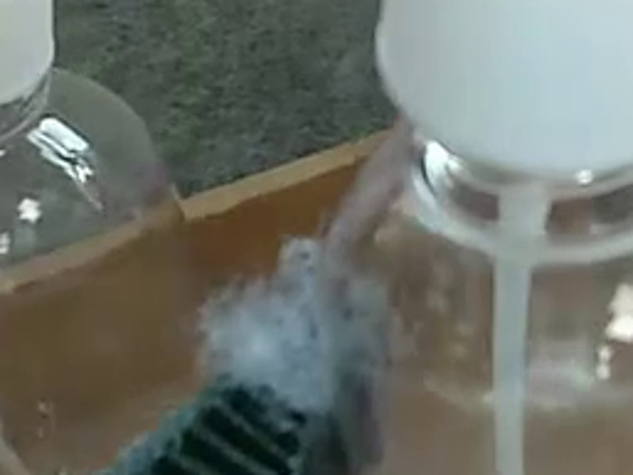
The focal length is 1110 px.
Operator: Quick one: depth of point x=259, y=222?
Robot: The depth is 21.3 centimeters.
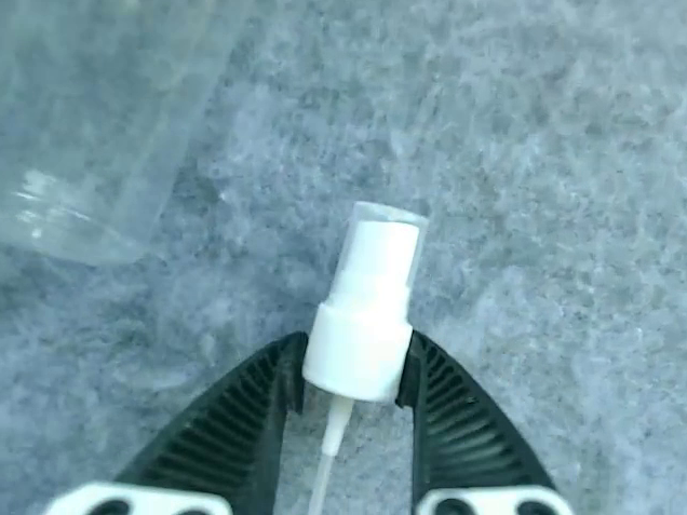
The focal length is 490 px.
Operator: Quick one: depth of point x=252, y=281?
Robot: The depth is 12.5 centimeters.
